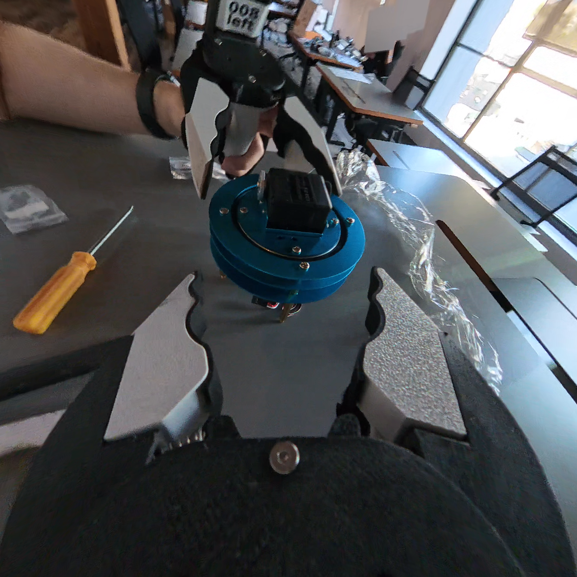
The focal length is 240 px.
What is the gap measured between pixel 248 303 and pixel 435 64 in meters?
5.360

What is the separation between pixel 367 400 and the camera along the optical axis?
2.75 inches

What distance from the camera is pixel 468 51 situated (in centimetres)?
337.9

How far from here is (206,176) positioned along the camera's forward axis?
6.70 inches

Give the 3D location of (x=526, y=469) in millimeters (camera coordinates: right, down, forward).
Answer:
(51, 39, 51)

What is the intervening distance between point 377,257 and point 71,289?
0.299m

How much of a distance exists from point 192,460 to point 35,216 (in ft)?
0.962

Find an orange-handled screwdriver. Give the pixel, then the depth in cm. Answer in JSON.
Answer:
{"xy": [55, 291], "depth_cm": 17.4}

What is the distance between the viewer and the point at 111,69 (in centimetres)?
27.4

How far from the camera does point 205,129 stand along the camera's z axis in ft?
0.580

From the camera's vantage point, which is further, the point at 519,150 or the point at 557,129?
the point at 519,150

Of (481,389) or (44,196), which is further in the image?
(44,196)

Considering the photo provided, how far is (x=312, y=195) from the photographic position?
0.529 ft

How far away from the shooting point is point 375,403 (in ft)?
0.220

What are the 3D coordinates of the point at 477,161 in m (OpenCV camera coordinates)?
(2.551, -1.714, 3.260)

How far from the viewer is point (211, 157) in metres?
0.170

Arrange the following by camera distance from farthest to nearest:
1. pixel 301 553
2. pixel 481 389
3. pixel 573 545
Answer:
pixel 573 545, pixel 481 389, pixel 301 553

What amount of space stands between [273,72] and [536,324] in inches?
15.73
